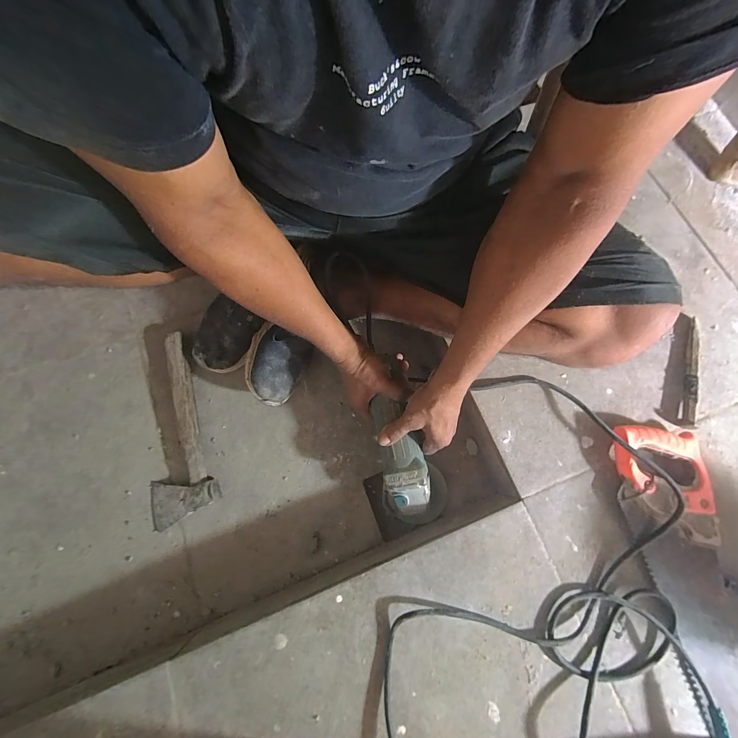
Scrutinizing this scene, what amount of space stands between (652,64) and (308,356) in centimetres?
49.7

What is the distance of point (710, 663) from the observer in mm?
401

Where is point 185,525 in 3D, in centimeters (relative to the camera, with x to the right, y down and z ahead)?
(-29.5, 25.1, 52.1)

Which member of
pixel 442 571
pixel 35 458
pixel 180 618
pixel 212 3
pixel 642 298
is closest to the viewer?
pixel 212 3

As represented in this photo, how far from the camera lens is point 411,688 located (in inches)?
15.86

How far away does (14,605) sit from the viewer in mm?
484

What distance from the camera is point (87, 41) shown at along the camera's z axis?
5.76 inches

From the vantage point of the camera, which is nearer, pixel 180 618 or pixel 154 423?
pixel 180 618

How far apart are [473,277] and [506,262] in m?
0.053

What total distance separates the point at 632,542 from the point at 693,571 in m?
0.084

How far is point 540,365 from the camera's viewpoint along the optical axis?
51.3 centimetres

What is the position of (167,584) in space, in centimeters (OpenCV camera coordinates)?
(-31.3, 33.4, 50.4)

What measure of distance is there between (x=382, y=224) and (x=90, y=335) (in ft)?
1.933

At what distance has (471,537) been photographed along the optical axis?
446mm

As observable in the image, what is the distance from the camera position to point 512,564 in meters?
0.437

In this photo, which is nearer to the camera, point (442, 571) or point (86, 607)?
point (442, 571)

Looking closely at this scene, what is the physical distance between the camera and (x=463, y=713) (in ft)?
1.294

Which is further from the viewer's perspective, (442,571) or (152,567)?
(152,567)

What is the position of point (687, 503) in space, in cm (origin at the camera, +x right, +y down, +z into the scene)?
(42.4, 17.9, 43.2)

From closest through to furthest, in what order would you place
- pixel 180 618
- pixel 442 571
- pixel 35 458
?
pixel 442 571 < pixel 180 618 < pixel 35 458

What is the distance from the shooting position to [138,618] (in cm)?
48.9

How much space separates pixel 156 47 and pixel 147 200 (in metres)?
0.106

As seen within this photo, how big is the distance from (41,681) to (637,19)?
91.4cm
